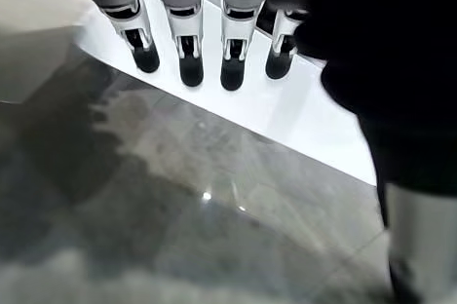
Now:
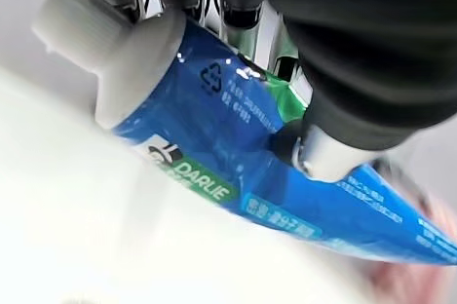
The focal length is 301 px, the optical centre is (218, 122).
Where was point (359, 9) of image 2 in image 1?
on the gripper
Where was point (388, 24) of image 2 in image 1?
on the gripper
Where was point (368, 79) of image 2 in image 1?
on the gripper
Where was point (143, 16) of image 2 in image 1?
on the gripper
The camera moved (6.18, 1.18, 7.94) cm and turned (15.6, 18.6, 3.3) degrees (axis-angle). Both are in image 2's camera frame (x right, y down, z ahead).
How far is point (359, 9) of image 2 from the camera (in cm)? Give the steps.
Same point in image 1: it moves with the camera, so can't triangulate
Estimated depth ≈ 5.0 cm
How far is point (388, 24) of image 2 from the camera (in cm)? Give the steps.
Same point in image 1: it moves with the camera, so can't triangulate
Estimated depth ≈ 4.9 cm
